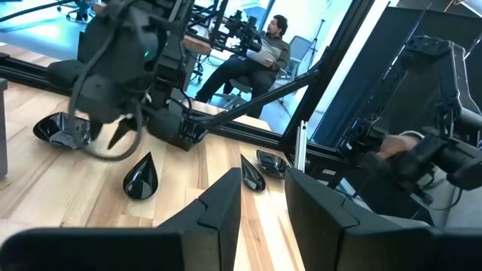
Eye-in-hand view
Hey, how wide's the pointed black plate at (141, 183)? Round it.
about 2 in
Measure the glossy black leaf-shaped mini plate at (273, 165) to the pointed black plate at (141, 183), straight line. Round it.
about 12 in
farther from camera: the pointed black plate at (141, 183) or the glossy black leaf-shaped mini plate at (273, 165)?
the glossy black leaf-shaped mini plate
